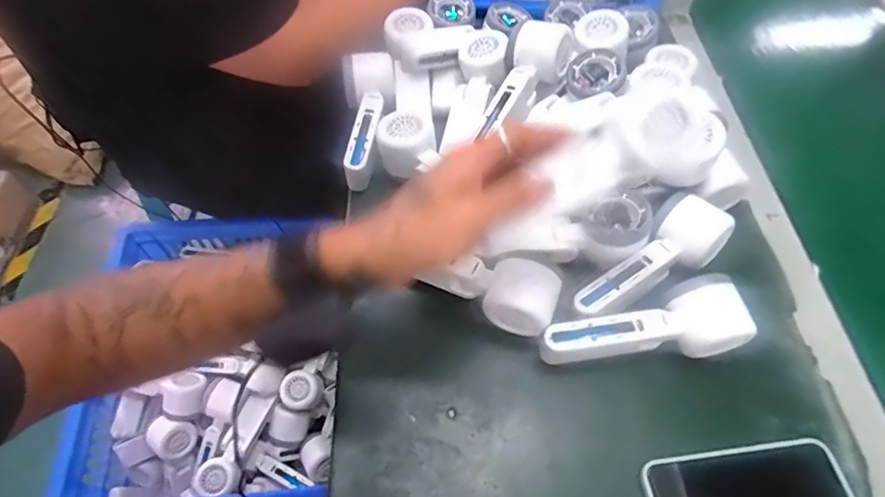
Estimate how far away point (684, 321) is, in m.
0.389
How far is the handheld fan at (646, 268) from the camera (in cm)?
43.9
